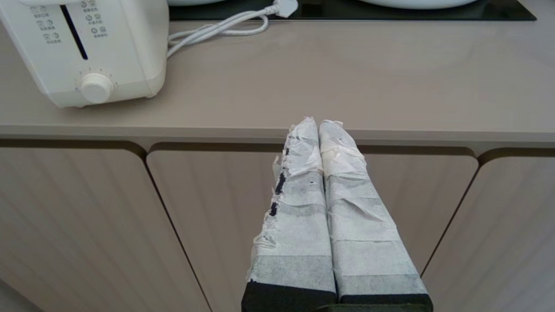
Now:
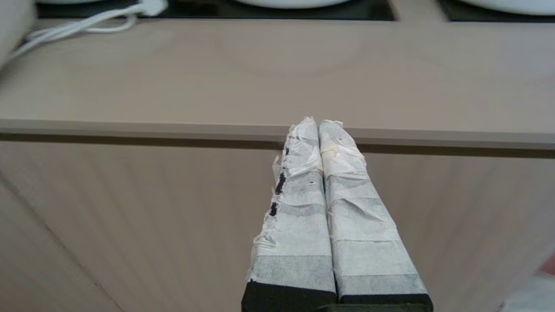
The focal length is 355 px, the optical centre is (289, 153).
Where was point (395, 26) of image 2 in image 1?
[536, 27]
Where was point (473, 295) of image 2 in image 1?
out of view
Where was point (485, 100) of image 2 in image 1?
out of view
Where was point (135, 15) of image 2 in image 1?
[267, 17]
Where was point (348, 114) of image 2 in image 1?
[544, 118]
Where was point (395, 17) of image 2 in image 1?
[530, 16]
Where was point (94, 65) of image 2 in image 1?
[250, 69]
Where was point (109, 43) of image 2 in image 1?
[252, 46]
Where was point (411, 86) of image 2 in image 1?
out of view
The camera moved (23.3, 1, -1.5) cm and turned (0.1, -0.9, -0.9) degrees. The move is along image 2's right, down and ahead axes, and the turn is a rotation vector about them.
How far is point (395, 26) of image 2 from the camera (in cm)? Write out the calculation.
In image 1: (536, 27)
Lens distortion: small
Without the rotation = (536, 27) rotated by (-0.1, 0.9, 0.9) degrees = (546, 30)
Parallax in x = 546 - 395 = 151 px
Pixels from centre = 546 - 289 = 257 px
Depth = (focal length * move right - pixels from centre * move ahead) / parallax = (355 * 23.3 - 257 * (-1.5)) / 151 = (8271.5 - (-385.5)) / 151 = 8657 / 151 = 57.3 cm
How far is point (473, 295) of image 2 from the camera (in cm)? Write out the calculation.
In image 1: out of view, so can't triangulate
Depth: about 66.8 cm
